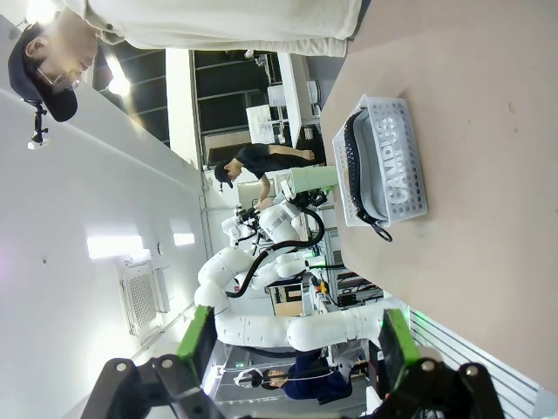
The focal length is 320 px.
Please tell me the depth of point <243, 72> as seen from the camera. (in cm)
543
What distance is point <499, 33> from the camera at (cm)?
22
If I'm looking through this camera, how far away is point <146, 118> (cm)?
536
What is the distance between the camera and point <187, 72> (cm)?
517
